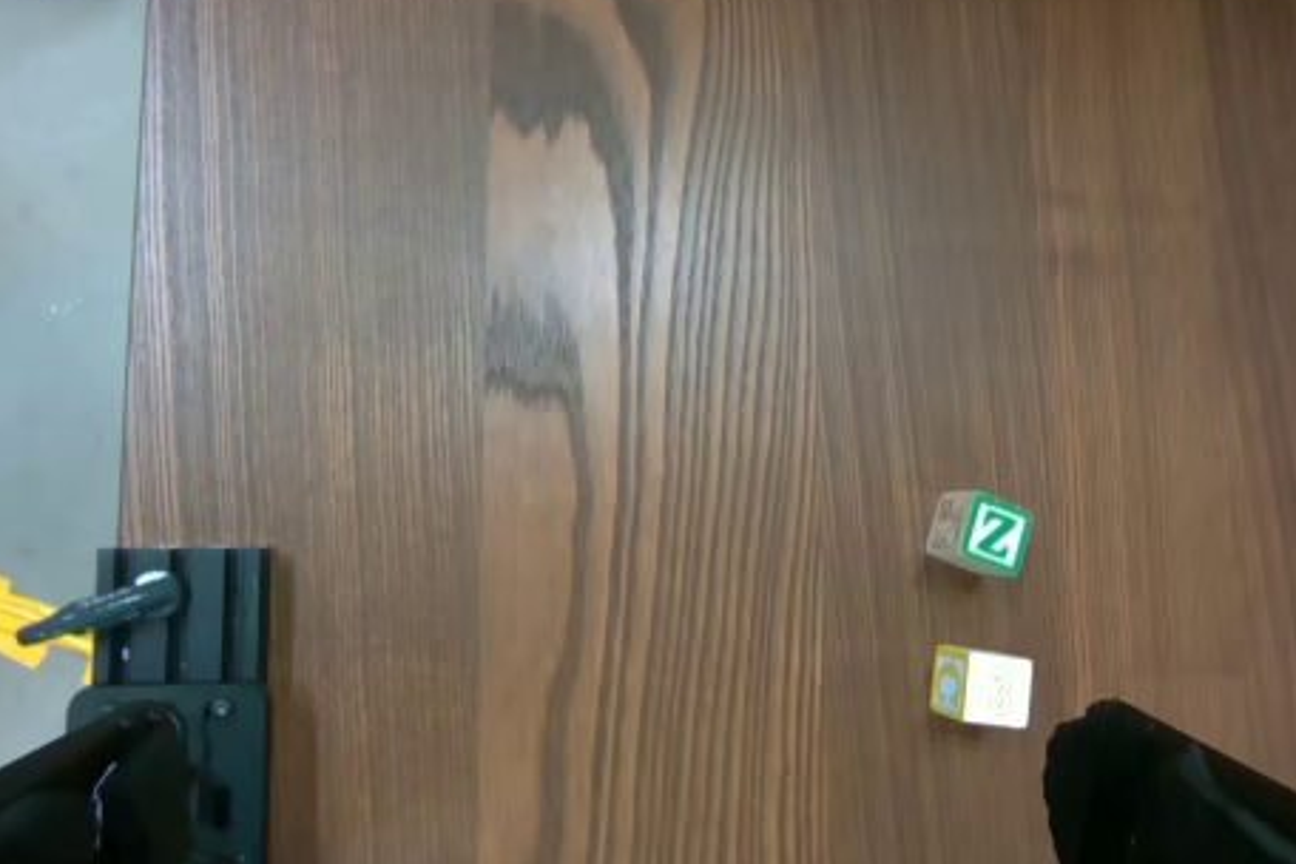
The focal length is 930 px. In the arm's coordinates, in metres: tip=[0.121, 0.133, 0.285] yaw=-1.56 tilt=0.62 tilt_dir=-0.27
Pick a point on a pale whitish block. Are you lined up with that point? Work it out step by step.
Pale whitish block: at (981, 692)
Spot straight below the gripper: (494, 599)
Offset right in the image ≈ 0.206 m
Offset up in the image ≈ -0.039 m
Image right, in the arm's axes = (cos(yaw), sin(yaw)) = (cos(-1.56), sin(-1.56)) = (0.011, -1.000)
Image up, in the arm's axes = (-sin(yaw), cos(yaw)) = (1.000, 0.011)
Move = offset right × image right + offset up × image up = 0.206 × (0.011, -1.000) + (-0.039) × (1.000, 0.011) = (-0.037, -0.206) m
New position = tip + move = (0.121, 0.133) + (-0.037, -0.206) = (0.084, -0.073) m
Length of the move = √((-0.037)² + (-0.206)²) = 0.209 m
Lined up (within 0.02 m)? 0.209 ≥ 0.02, so no
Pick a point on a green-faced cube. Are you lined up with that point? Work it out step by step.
Green-faced cube: at (981, 527)
Spot straight below the gripper: (494, 599)
Offset right in the image ≈ 0.207 m
Offset up in the image ≈ 0.031 m
Image right, in the arm's axes = (cos(yaw), sin(yaw)) = (cos(-1.56), sin(-1.56)) = (0.011, -1.000)
Image up, in the arm's axes = (-sin(yaw), cos(yaw)) = (1.000, 0.011)
Move = offset right × image right + offset up × image up = 0.207 × (0.011, -1.000) + 0.031 × (1.000, 0.011) = (0.033, -0.207) m
New position = tip + move = (0.121, 0.133) + (0.033, -0.207) = (0.154, -0.074) m
Length of the move = √(0.033² + (-0.207)²) = 0.210 m
Lined up (within 0.02 m)? 0.210 ≥ 0.02, so no
